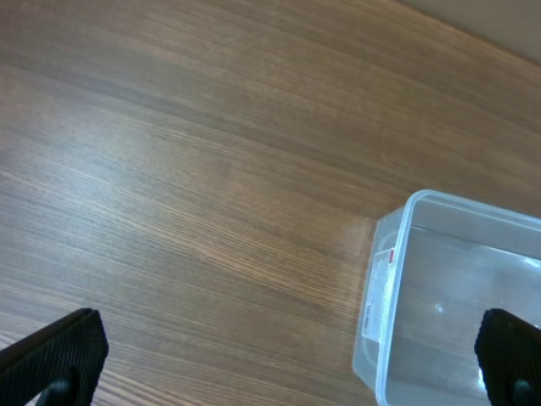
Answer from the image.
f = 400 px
the container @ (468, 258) horizontal offset from tool tip:
19.2 centimetres right
